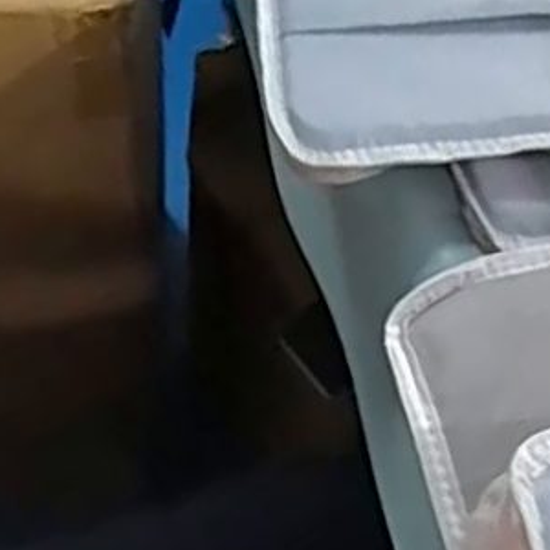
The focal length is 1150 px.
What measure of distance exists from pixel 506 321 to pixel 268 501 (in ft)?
0.778

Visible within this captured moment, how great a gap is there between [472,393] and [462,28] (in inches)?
6.73

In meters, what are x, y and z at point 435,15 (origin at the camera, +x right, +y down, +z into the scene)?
(0.070, -0.114, 0.493)

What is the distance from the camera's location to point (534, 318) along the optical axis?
0.423 meters

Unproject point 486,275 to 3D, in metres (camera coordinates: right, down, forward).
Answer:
(0.081, 0.000, 0.435)

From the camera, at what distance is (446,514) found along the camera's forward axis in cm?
39.2

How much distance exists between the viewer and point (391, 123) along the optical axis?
0.461 metres

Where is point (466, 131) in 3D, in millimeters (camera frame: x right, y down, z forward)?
(78, -59, 461)

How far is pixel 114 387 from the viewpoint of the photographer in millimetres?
915

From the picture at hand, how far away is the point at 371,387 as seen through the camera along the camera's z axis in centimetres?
49.6

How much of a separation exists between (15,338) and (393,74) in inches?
17.09

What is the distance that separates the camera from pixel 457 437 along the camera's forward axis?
0.402m

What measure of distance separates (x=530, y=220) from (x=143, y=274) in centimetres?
39.3

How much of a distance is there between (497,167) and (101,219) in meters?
0.319

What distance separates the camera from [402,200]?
1.583 feet

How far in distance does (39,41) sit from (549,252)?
28.2 centimetres

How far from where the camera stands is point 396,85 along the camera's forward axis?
1.543ft

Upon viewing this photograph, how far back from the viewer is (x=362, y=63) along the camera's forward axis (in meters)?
0.479
